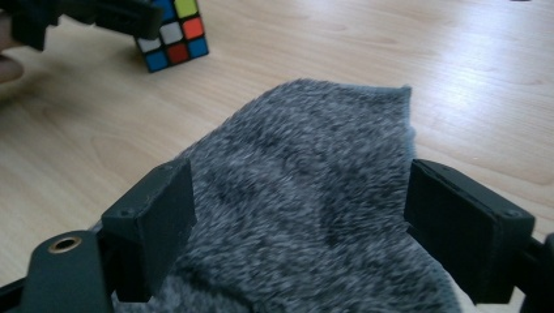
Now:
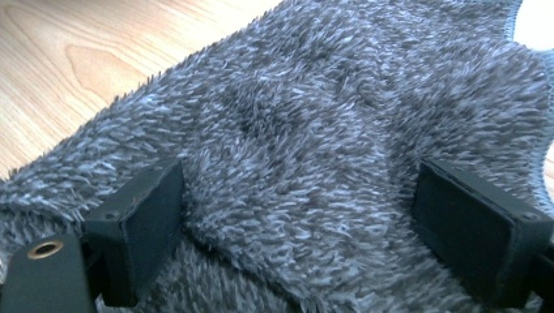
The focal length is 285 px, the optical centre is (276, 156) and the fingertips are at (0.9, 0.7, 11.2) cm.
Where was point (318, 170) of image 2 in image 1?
[266, 222]
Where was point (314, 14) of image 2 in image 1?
[266, 115]
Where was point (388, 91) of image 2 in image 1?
[322, 163]
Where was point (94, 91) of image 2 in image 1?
[115, 171]
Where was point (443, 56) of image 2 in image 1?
[359, 135]
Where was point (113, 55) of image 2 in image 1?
[127, 142]
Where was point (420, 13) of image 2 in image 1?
[345, 102]
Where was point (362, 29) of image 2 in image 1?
[299, 122]
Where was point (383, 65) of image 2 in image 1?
[317, 144]
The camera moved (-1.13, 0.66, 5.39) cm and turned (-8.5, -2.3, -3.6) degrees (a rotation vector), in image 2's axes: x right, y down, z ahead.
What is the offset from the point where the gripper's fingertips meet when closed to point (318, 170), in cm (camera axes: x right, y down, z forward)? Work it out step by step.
Same point in image 1: (266, 222)
Lens distortion: small
Corrected for the turn = (266, 222) rotated by (8.5, 2.3, 3.6) degrees = (275, 178)
Shift in x = 275 - 318 = -43 px
Pixels from centre = 275 - 276 = -1 px
Depth = (focal length * move right - pixels from centre * move ahead) / shift = (285 * (-1.13) - (-1) * 5.39) / (-43) = (-322.05 - (-5.39)) / (-43) = -316.66 / (-43) = 7.4 cm
Right of the camera = (x - centre x) * depth / focal length = (318 - 276) * 7.4 / 285 = 1.1 cm
Down from the camera = (y - centre y) * depth / focal length = (170 - 156) * 7.4 / 285 = 0.4 cm
Offset = (right, down, depth) - fingertips = (1.1, 0.4, 7.4) - (0.9, 0.7, 11.2) = (0.2, -0.3, -3.8) cm
If I closed now, would that point be between the fingertips? maybe
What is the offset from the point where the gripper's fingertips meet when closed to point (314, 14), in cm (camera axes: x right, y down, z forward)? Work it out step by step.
Same point in image 1: (266, 115)
Lens distortion: small
Corrected for the turn = (266, 115) rotated by (8.5, 2.3, 3.6) degrees = (281, 70)
Shift in y = 70 - 14 = 56 px
Pixels from centre = 70 - 156 = -86 px
Depth = (focal length * move down - pixels from centre * move ahead) / shift = (285 * 0.66 - (-86) * 5.39) / 56 = (188.1 - (-463.54)) / 56 = 651.64 / 56 = 11.6 cm
Right of the camera = (x - centre x) * depth / focal length = (314 - 276) * 11.6 / 285 = 1.5 cm
Down from the camera = (y - centre y) * depth / focal length = (14 - 156) * 11.6 / 285 = -5.8 cm
Offset = (right, down, depth) - fingertips = (1.5, -5.8, 11.6) - (0.9, 0.7, 11.2) = (0.6, -6.5, 0.4) cm
If I closed now, would that point be between the fingertips? no
